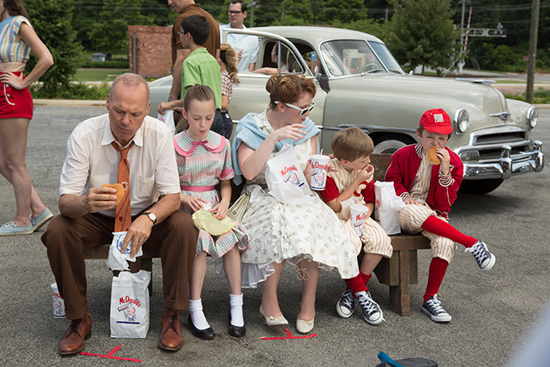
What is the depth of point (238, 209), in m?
3.779
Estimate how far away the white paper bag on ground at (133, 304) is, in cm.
328.9
